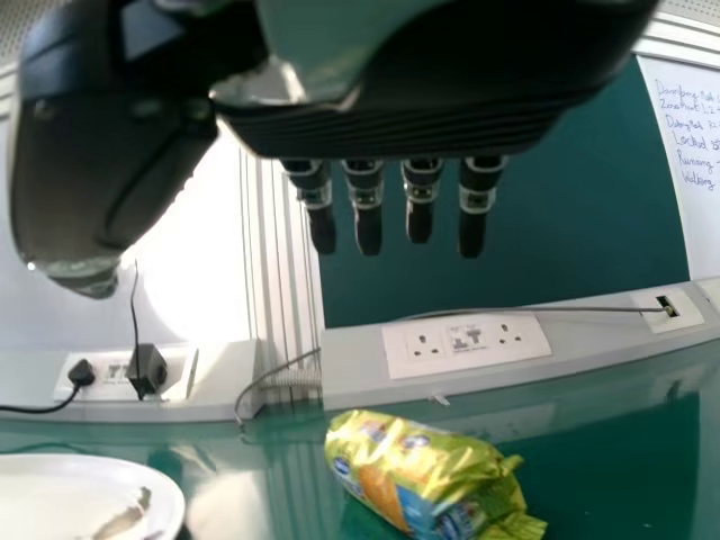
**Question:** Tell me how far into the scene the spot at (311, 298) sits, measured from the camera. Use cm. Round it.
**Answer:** 61 centimetres

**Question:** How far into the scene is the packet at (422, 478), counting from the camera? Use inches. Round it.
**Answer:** 6 inches

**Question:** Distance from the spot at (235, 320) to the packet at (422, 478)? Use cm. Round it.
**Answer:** 49 centimetres

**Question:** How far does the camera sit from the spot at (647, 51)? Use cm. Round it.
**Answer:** 65 centimetres

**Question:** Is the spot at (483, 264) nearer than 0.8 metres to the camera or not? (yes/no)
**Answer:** yes

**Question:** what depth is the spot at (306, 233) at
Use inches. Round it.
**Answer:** 24 inches

